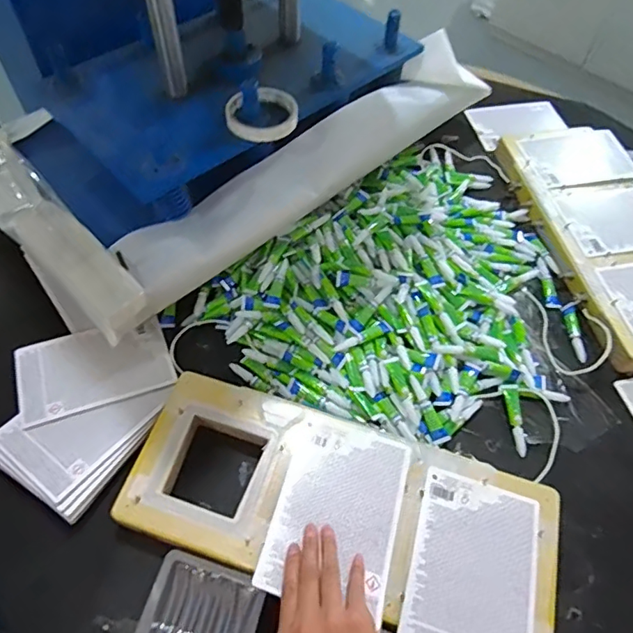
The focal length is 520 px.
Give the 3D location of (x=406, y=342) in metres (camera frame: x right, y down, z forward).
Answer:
(0.111, 0.031, 0.641)

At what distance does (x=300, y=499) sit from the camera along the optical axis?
0.508 m

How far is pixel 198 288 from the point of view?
0.666m

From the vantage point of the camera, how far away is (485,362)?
64.0 centimetres

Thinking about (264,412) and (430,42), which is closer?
(264,412)

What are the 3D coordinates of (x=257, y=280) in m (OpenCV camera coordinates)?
(-0.078, -0.048, 0.677)

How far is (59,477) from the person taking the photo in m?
0.535

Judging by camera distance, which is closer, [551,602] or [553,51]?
[551,602]

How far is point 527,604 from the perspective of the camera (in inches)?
19.30

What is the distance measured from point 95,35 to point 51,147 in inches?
7.54

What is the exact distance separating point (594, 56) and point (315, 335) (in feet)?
7.685

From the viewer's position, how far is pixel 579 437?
0.615 meters

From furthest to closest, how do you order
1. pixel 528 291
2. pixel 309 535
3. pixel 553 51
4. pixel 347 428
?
pixel 553 51, pixel 528 291, pixel 347 428, pixel 309 535

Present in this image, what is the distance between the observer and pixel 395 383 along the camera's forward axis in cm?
61.7

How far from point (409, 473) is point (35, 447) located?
1.296ft

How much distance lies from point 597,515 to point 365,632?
0.323 meters

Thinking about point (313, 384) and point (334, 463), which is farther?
point (313, 384)

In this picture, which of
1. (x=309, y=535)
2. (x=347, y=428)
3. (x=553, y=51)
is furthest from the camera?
(x=553, y=51)

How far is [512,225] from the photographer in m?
0.769

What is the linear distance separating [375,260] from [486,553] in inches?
14.37

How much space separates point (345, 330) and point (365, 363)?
0.158ft

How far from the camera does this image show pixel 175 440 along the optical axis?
561mm

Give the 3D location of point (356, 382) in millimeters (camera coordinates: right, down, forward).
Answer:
(48, 78, 623)
